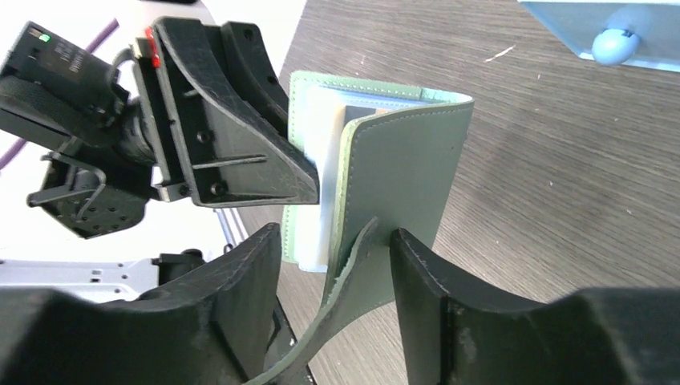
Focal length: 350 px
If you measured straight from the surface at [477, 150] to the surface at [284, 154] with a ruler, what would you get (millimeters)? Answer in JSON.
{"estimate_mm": 175}
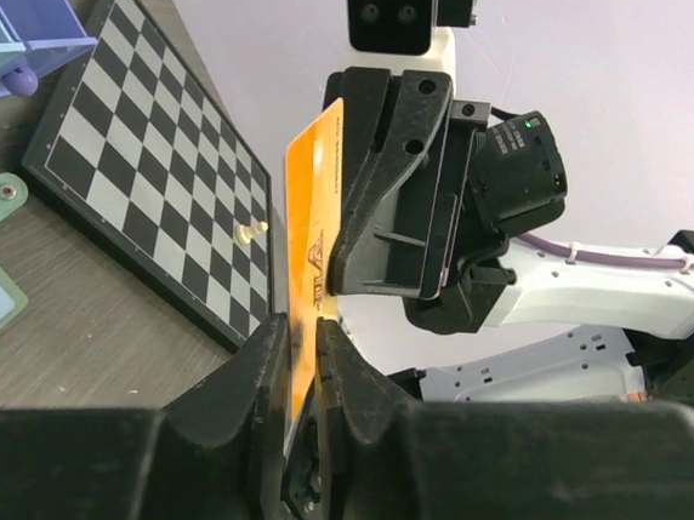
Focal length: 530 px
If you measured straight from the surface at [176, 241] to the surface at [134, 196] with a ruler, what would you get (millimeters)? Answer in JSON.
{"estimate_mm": 55}
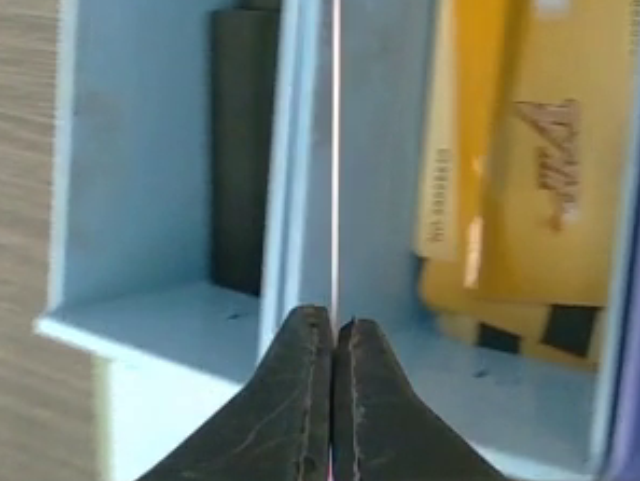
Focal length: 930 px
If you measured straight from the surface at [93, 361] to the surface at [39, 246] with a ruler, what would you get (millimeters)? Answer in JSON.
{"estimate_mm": 49}
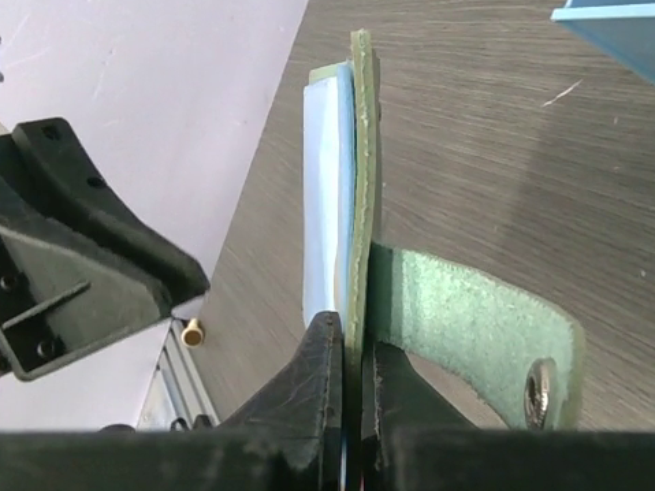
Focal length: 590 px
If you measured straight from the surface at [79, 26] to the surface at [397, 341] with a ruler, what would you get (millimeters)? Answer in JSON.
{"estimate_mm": 654}
